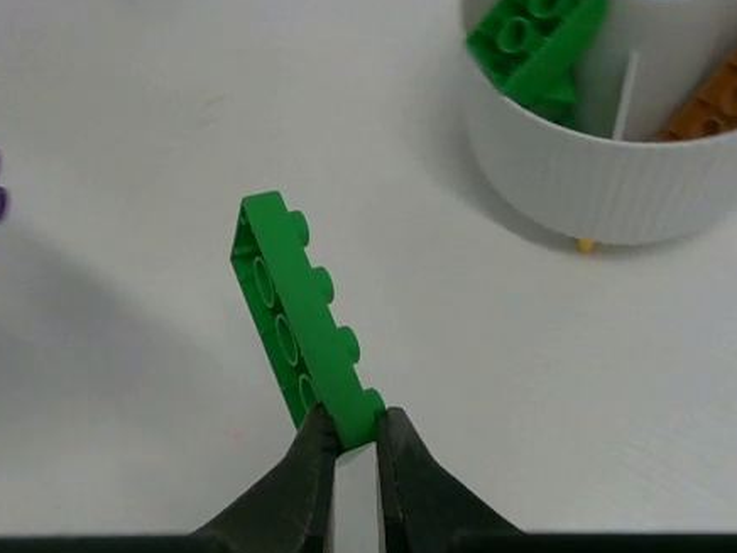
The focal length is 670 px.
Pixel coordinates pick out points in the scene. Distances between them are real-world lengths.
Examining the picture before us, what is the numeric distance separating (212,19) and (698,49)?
30.2 cm

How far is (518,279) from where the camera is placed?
1.053 feet

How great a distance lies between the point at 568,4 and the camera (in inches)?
9.50

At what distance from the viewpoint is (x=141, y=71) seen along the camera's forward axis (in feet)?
1.406

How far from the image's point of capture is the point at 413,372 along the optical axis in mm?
308

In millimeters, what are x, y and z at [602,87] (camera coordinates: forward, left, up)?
(267, -92, 74)

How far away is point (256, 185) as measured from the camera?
373mm

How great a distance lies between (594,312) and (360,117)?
0.169 metres

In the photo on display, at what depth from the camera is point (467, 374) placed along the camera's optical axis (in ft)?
0.996

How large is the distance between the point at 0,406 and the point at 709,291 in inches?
13.88

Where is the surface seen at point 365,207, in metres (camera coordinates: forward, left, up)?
(0.354, 0.001, 0.036)

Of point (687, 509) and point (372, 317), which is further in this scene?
point (372, 317)

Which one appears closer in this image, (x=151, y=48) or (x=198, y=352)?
(x=198, y=352)

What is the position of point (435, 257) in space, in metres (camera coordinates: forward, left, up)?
(0.334, -0.033, 0.009)

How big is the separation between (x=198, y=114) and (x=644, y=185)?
0.263 meters

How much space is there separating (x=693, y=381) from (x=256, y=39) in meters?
0.318

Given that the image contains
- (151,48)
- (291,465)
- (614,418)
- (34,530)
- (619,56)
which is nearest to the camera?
(291,465)

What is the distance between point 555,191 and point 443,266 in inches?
2.89

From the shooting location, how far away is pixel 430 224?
343 millimetres

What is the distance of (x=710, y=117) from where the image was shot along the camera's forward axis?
0.860 ft

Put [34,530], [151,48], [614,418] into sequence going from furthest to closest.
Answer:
[151,48] > [34,530] > [614,418]

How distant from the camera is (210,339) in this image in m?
0.334

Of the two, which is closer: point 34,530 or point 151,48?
point 34,530
